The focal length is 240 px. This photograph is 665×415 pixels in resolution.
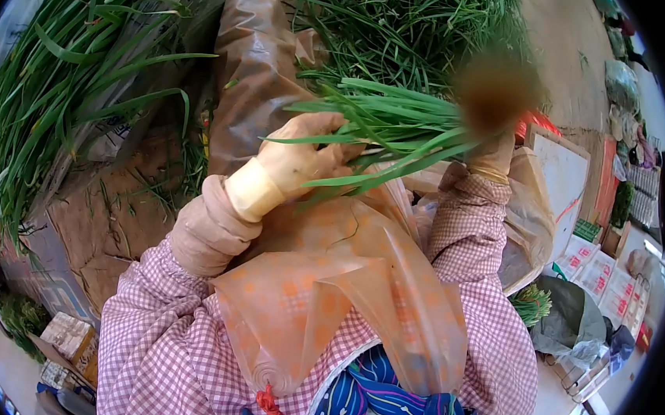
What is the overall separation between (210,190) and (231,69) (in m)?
0.215

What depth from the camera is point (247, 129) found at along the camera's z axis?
295mm

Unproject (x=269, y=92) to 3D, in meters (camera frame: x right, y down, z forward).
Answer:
(-0.083, -0.156, 0.289)

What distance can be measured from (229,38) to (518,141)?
0.588 metres

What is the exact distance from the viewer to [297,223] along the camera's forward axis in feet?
0.830

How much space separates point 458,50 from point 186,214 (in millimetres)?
732

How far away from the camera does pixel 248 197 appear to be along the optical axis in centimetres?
19.0

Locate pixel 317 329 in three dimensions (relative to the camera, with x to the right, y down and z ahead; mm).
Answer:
(-8, 78, 140)

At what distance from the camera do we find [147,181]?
1.626ft

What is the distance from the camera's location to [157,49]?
0.689ft

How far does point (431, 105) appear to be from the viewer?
0.733ft

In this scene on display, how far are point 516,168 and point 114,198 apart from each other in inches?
39.87

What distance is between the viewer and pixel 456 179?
321 millimetres

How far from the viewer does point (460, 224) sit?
0.302 meters

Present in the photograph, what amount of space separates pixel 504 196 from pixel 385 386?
273 millimetres

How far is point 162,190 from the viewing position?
0.516m

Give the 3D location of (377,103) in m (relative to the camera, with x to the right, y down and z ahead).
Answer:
(0.042, -0.094, 0.202)

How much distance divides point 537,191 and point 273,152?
0.458 meters
